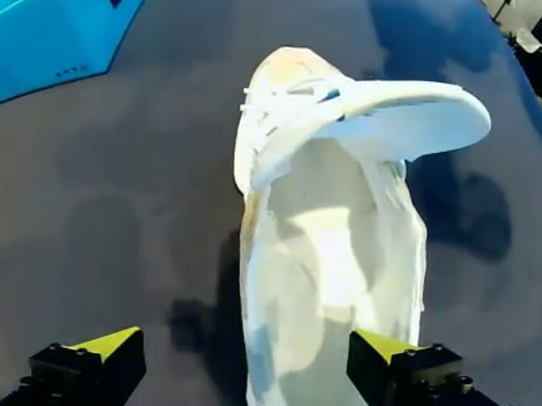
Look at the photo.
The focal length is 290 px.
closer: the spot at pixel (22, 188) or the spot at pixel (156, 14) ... the spot at pixel (22, 188)
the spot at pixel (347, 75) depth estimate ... 11 in
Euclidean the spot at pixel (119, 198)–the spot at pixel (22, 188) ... 5 in
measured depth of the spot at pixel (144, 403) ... 7 in
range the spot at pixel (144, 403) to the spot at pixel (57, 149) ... 10 in
